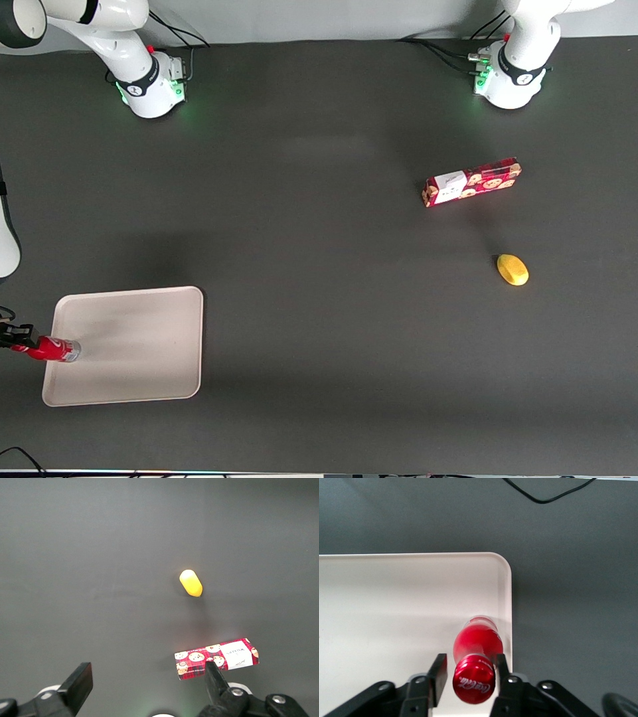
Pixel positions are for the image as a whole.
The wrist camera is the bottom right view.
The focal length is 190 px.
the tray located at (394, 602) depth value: 0.30 m
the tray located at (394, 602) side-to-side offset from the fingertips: Left: 0.13 m
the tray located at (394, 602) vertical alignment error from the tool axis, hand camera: Up: 0.03 m
